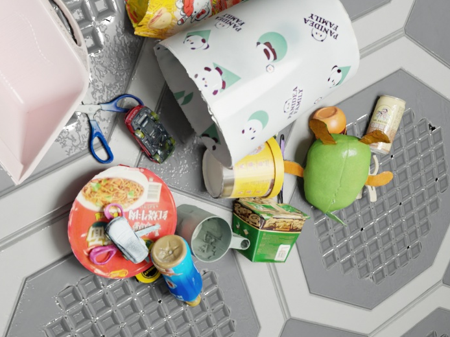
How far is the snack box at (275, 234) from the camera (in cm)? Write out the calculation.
Edges: (232, 217), (309, 217)
Real size ≈ 14.7 cm
Size in the image = 309 - 232 = 77 px
Focal length ≈ 590 px
Distance = focal length · real size / size in the image = 590 · 14.7 / 77 = 112.6 cm
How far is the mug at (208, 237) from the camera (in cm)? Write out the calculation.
Edges: (185, 204), (240, 250)
Real size ≈ 13.0 cm
Size in the image = √((240 - 185)² + (250 - 204)²) = 72 px
Distance = focal length · real size / size in the image = 590 · 13.0 / 72 = 106.5 cm
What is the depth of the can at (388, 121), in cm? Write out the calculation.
Edges: (393, 96), (374, 152)
Real size ≈ 12.6 cm
Size in the image = √((393 - 374)² + (152 - 96)²) = 59 px
Distance = focal length · real size / size in the image = 590 · 12.6 / 59 = 126.0 cm
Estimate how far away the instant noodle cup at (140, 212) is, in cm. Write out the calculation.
Edges: (121, 164), (121, 279)
Real size ≈ 19.3 cm
Size in the image = 279 - 164 = 115 px
Distance = focal length · real size / size in the image = 590 · 19.3 / 115 = 99.0 cm
